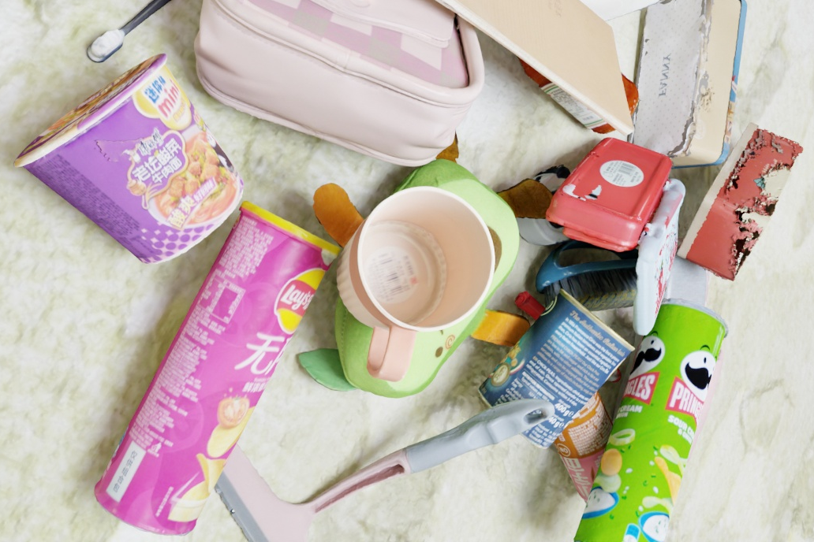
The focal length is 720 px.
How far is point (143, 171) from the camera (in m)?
0.409
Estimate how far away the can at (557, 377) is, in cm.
59.0
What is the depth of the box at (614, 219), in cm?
63.4
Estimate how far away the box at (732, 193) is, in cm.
72.5
